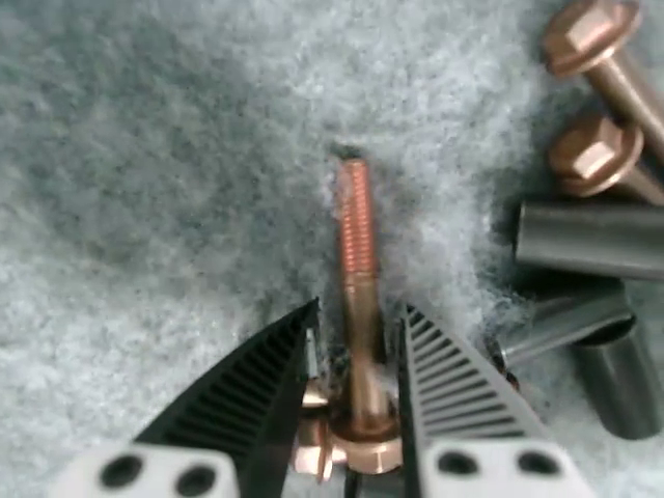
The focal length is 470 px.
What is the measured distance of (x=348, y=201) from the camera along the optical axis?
0.12 meters

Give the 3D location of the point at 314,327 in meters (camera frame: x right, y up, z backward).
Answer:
(-0.004, -0.020, -0.119)

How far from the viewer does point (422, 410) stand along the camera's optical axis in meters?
0.09

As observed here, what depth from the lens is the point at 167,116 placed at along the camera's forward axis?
0.11 meters

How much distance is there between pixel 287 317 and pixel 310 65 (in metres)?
0.06

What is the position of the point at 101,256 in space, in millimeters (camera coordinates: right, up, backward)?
(-57, -1, -116)

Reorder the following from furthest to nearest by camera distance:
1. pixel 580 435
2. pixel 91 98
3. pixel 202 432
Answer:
pixel 580 435, pixel 91 98, pixel 202 432

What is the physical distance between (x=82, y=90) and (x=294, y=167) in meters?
0.05

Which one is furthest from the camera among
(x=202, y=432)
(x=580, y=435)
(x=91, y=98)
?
(x=580, y=435)

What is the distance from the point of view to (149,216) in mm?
115

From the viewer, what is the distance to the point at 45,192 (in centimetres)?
11.1

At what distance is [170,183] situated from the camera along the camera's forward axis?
113 mm

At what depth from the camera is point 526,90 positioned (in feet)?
0.38

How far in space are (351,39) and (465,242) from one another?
0.06m

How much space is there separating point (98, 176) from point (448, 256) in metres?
0.09

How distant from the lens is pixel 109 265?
117 millimetres

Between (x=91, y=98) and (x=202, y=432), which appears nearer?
(x=202, y=432)

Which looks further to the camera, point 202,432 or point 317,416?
point 317,416

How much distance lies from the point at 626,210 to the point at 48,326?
0.14 m

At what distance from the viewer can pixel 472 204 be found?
0.12 metres

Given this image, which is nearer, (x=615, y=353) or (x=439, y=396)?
(x=439, y=396)

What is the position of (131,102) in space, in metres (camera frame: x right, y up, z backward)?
(-0.046, 0.034, -0.108)

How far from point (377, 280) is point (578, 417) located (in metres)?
0.08
